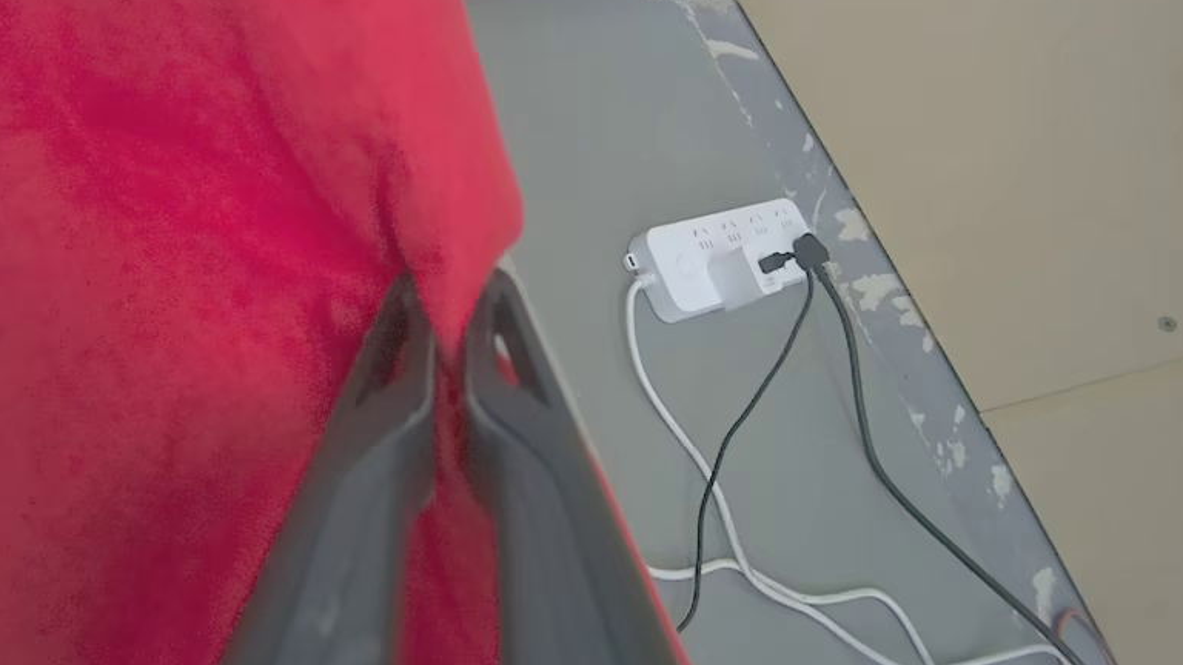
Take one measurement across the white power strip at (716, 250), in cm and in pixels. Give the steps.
Actual size: about 8.1 cm
Edges: (708, 217), (731, 308)
Apparent size = sqrt((731 - 708)^2 + (308 - 217)^2) = 94 px
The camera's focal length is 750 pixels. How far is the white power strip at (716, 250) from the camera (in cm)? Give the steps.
Distance from the camera = focal length * actual size / apparent size = 750 * 8.1 / 94 = 64.6 cm
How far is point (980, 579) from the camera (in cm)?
62.2
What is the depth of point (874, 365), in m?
0.685
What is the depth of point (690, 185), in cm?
69.3
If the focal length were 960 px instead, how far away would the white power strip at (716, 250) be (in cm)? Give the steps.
Distance from the camera = focal length * actual size / apparent size = 960 * 8.1 / 94 = 82.7 cm
